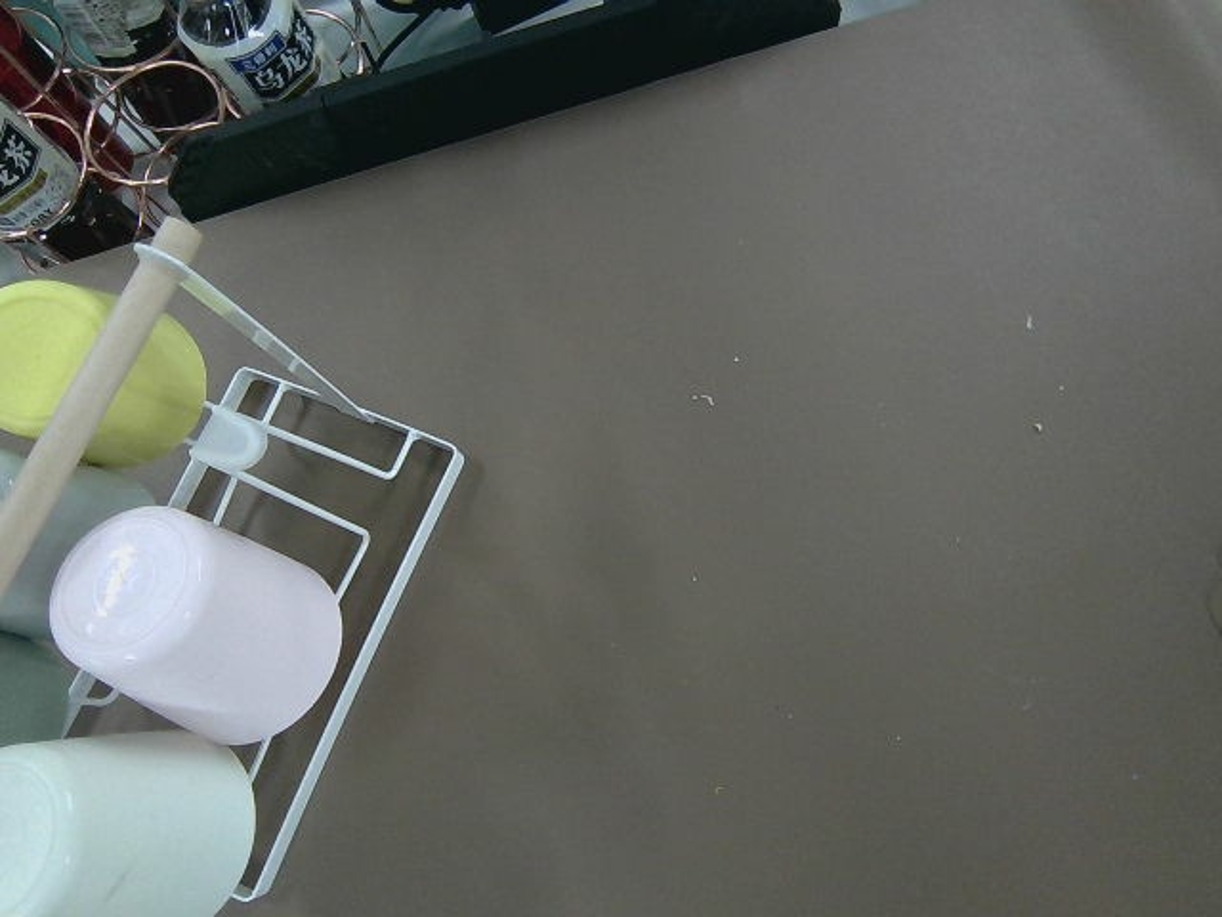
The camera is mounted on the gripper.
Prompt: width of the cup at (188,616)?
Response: 0.065 meters

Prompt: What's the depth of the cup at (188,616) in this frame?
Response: 0.283 meters

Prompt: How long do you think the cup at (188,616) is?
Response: 0.100 meters

